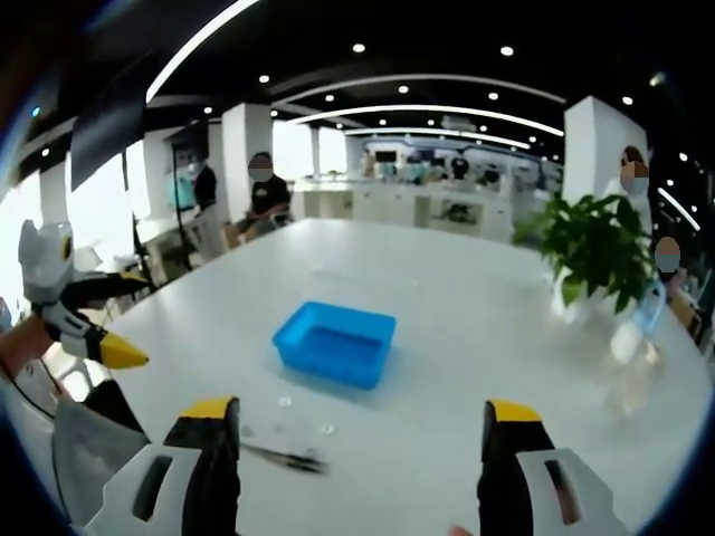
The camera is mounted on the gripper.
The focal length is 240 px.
Q: Locate any container and estimate the distance from the camera (m). It may not be in the frame, in which case answer "N/A".
A: (335, 341), 0.41 m
Q: The spot at (528, 203) is how far from the camera? Tell me briefly.
A: 1.84 m from the camera.
Q: What's the depth of the spot at (411, 199) in this frame? Tell me briefly.
A: 2.48 m from the camera.
